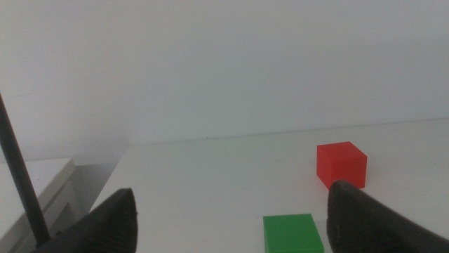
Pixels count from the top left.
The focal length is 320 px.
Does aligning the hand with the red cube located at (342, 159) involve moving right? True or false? true
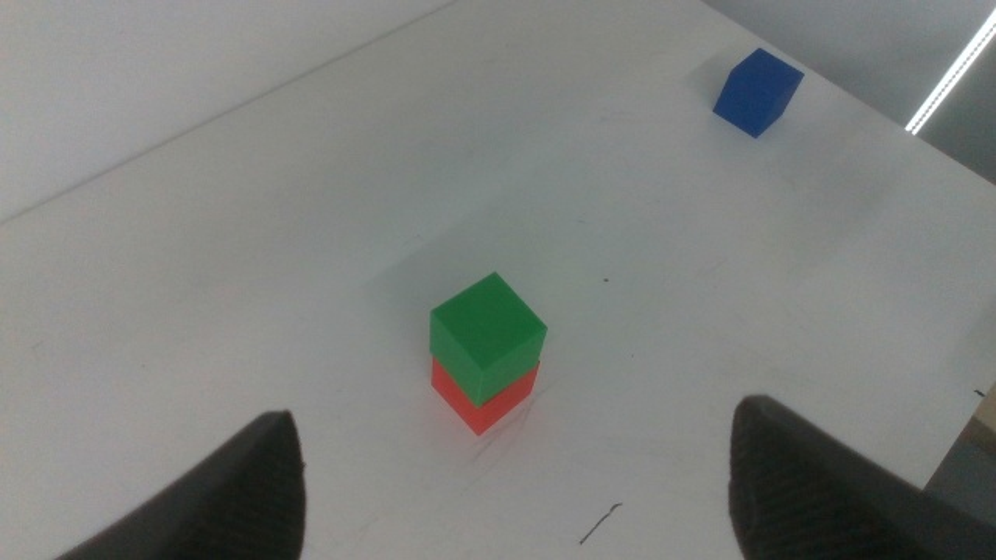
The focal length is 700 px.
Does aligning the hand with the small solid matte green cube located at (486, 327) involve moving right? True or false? false
